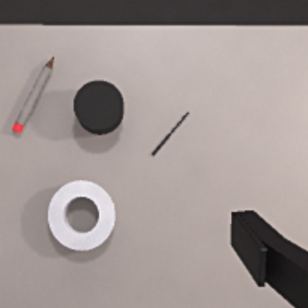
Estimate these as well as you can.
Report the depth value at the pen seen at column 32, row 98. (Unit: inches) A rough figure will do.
Close to 16 in.
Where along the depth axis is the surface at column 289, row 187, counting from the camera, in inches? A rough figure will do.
Approximately 17 in.
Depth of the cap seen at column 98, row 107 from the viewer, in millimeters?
Approximately 397 mm.
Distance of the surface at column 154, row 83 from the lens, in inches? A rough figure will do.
The surface at column 154, row 83 sits about 17 in away.
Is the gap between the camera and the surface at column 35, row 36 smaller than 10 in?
nope
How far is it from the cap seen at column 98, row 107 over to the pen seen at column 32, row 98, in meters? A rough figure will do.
0.07 m or so.
